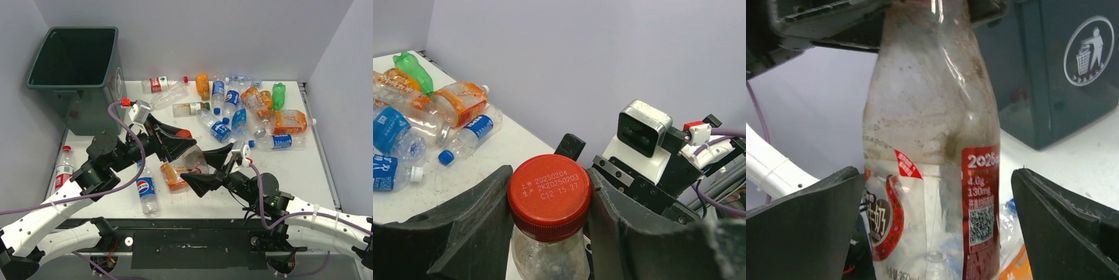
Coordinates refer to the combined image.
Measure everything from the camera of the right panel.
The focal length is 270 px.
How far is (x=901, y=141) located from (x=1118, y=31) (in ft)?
2.010

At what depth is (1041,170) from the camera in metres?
0.565

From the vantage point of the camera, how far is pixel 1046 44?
1.544 feet

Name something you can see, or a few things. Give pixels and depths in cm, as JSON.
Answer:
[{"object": "red-and-white label", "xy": [980, 202], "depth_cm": 10.8}]

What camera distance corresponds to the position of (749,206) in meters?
0.688

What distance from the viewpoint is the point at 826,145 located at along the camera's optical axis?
0.706 meters

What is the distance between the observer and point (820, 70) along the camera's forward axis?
62.4 cm

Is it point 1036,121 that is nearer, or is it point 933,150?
point 933,150

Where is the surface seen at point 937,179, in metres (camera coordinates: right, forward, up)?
(0.002, 0.106, -0.015)

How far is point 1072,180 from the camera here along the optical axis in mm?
516

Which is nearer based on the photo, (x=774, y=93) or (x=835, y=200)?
(x=835, y=200)

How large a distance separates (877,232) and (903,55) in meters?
0.073

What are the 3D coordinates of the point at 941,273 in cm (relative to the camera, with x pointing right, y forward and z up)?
(0.4, 10.4, -5.1)

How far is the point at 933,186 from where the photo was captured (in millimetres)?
106

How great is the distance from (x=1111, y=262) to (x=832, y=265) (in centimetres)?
9.7

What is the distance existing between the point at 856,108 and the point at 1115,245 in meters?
0.682

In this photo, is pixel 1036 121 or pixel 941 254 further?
pixel 1036 121

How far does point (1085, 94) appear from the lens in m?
0.571
